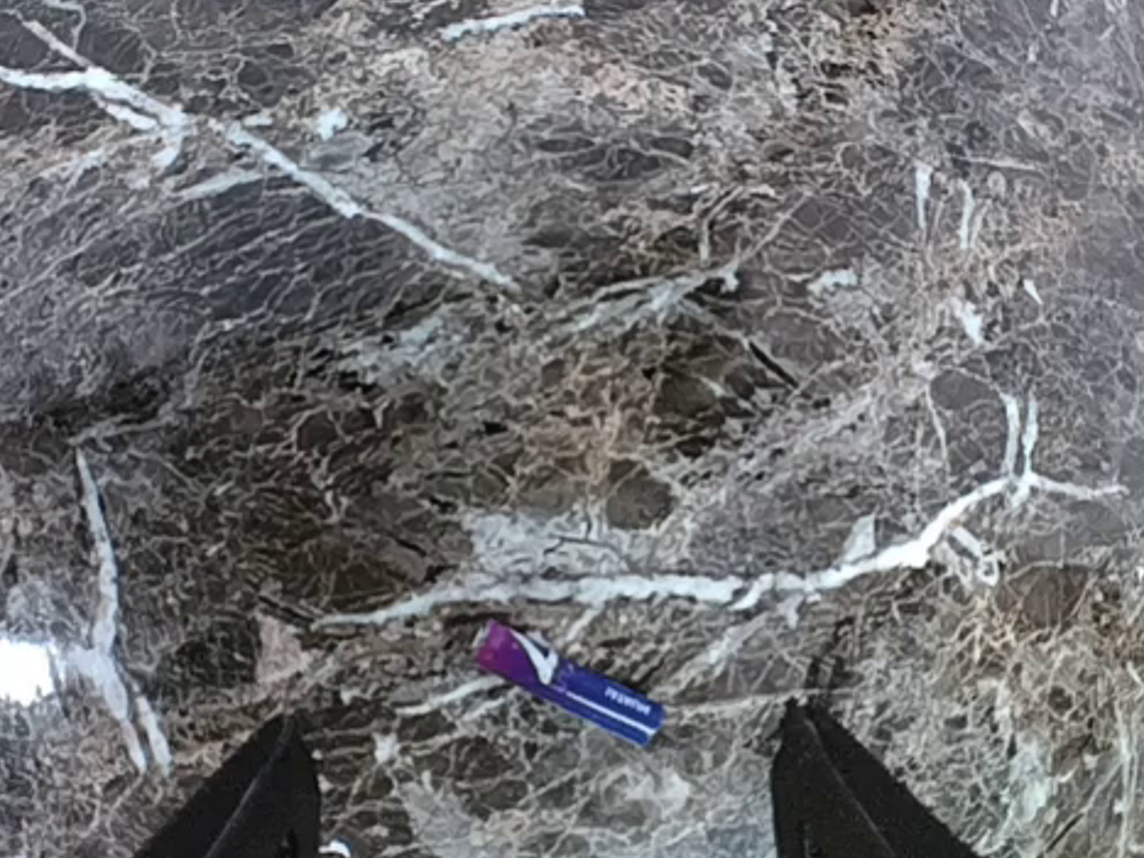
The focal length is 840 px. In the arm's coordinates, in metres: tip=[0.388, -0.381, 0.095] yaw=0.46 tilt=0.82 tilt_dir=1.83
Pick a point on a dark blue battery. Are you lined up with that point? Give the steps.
Dark blue battery: at (569, 682)
Going straight down, the gripper lands at: (472, 702)
Error right in the picture ~ 0.020 m
Error up in the picture ~ 0.004 m
Picture right, in the arm's axes = (cos(yaw), sin(yaw)) = (cos(0.46), sin(0.46)) = (0.896, 0.444)
Picture up, in the arm's axes = (-sin(yaw), cos(yaw)) = (-0.444, 0.896)
Move = error right * picture right + error up * picture up = 0.020 * (0.896, 0.444) + 0.004 * (-0.444, 0.896) = (0.016, 0.012) m
Goal = tip + move = (0.388, -0.381) + (0.016, 0.012) = (0.404, -0.369) m
Length of the move = sqrt(0.016**2 + 0.012**2) = 0.02000 m
Lined up (within 0.02 m)? 0.02000 >= 0.02, so no
